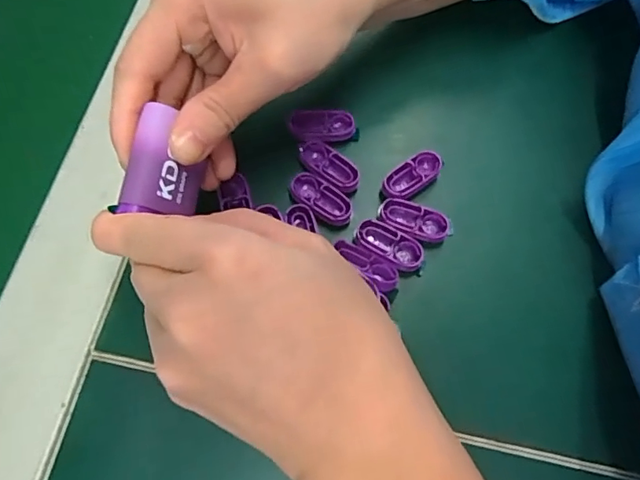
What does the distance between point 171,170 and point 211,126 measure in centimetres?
2.3

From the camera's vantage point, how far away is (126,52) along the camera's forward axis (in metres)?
0.187

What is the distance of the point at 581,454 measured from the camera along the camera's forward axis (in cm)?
22.1

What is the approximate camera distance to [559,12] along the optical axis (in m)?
0.287

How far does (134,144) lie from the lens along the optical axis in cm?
19.3

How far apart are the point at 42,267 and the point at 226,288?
0.141 meters

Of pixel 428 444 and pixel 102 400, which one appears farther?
pixel 102 400

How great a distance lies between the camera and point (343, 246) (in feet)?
0.791

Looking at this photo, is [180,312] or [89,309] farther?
[89,309]

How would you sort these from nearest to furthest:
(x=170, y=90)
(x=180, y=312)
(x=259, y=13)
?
(x=180, y=312) → (x=259, y=13) → (x=170, y=90)

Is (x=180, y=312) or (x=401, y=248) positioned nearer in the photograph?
(x=180, y=312)

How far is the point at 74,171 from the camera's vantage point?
26.0 cm

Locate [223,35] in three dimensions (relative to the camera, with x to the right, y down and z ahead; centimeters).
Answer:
(-3.8, -8.0, 19.3)

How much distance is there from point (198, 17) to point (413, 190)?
0.418 ft

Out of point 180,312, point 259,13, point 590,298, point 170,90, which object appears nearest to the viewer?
point 180,312

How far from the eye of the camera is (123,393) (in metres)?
0.227

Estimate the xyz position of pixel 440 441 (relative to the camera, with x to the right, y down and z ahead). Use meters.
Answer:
(0.036, 0.061, 0.159)

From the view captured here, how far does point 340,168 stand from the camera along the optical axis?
0.834 ft

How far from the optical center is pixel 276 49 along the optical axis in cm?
18.6

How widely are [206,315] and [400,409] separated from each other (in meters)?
0.065

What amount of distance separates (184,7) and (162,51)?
0.018 metres

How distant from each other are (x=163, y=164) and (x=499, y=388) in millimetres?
173

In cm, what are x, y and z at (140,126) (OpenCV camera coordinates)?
(-7.0, -4.4, 19.4)
